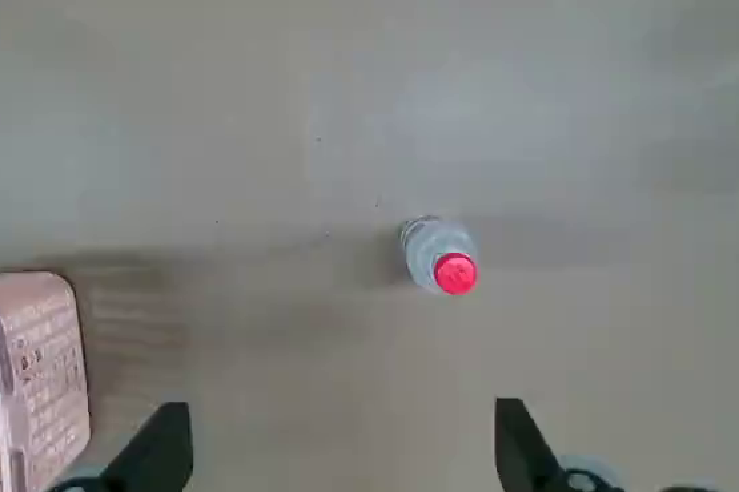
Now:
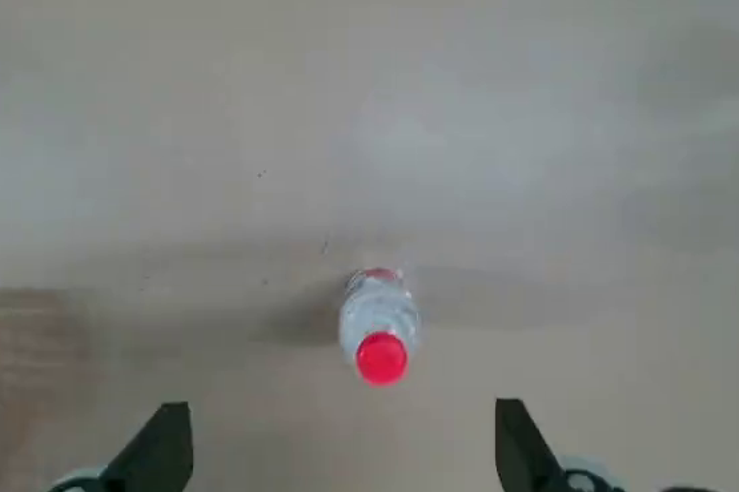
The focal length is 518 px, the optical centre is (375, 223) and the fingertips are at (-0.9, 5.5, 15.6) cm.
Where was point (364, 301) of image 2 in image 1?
[431, 231]
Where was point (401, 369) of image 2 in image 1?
[473, 282]
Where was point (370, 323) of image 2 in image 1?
[441, 247]
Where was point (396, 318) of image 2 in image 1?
[462, 244]
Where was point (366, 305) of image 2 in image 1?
[434, 234]
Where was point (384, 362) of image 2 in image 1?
[460, 275]
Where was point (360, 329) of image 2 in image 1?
[432, 252]
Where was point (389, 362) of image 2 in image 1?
[464, 275]
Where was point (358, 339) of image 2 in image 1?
[433, 260]
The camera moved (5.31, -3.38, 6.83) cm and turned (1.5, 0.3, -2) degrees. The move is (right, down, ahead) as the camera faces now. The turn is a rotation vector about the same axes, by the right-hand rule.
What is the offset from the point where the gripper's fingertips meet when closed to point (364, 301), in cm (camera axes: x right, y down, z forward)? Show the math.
Match in image 1: (431, 231)
Lens distortion: small
Without the rotation = (431, 231) rotated by (-1.5, -0.3, 2) degrees = (428, 246)
Disparity in x = 428 - 364 = 64 px
Pixels from centre = 428 - 375 = 53 px
Depth = (focal length * move right - pixels from centre * move ahead) / disparity = (518 * 5.31 - 53 * 6.83) / 64 = (2750.58 - 361.99) / 64 = 2388.59 / 64 = 37.3 cm
Right of the camera = (x - centre x) * depth / focal length = (364 - 375) * 37.3 / 518 = -0.8 cm
Down from the camera = (y - centre y) * depth / focal length = (301 - 223) * 37.3 / 518 = 5.6 cm
From the fingertips = (right, down, depth) - fingertips = (-0.8, 5.6, 37.3) - (-0.9, 5.5, 15.6) = (0.1, 0.1, 21.7) cm
Between the fingers? no
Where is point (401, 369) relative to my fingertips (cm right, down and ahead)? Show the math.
Match in image 1: (473, 282)
Lens distortion: small
Without the rotation = (473, 282) rotated by (-1.5, -0.3, 2) degrees = (468, 299)
Disparity in y = 299 - 369 = -70 px
Pixels from centre = 299 - 223 = 76 px
Depth = (focal length * move down - pixels from centre * move ahead) / disparity = (518 * (-3.38) - 76 * 6.83) / (-70) = (-1750.84 - 519.08) / (-70) = -2269.92 / (-70) = 32.4 cm
Right of the camera = (x - centre x) * depth / focal length = (401 - 375) * 32.4 / 518 = 1.6 cm
Down from the camera = (y - centre y) * depth / focal length = (369 - 223) * 32.4 / 518 = 9.1 cm
From the fingertips = (right, down, depth) - fingertips = (1.6, 9.1, 32.4) - (-0.9, 5.5, 15.6) = (2.5, 3.6, 16.8) cm
Between the fingers? no
